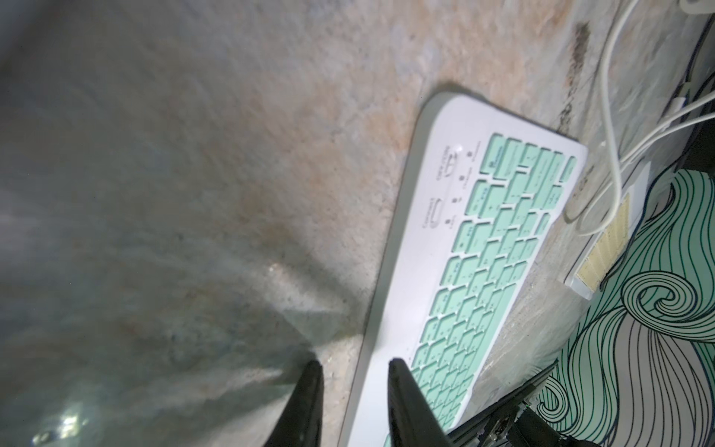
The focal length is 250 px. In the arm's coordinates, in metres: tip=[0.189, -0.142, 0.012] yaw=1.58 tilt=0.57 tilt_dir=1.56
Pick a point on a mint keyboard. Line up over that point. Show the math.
Mint keyboard: at (483, 251)
Where the gripper would land: (340, 350)
Gap right in the image ≈ 0.081 m
Gap up in the image ≈ 0.019 m
Image right, in the arm's axes = (cos(yaw), sin(yaw)) = (cos(1.58), sin(1.58)) = (-0.009, 1.000)
Image up, in the arm's axes = (-sin(yaw), cos(yaw)) = (-1.000, -0.009)
Move = gap right × image right + gap up × image up = 0.081 × (-0.009, 1.000) + 0.019 × (-1.000, -0.009) = (-0.020, 0.081) m
Goal = tip + move = (0.189, -0.142) + (-0.020, 0.081) = (0.169, -0.061) m
Length of the move = √((-0.020)² + 0.081²) = 0.083 m
Lined up already (within 0.02 m)? 0.083 ≥ 0.02, so no
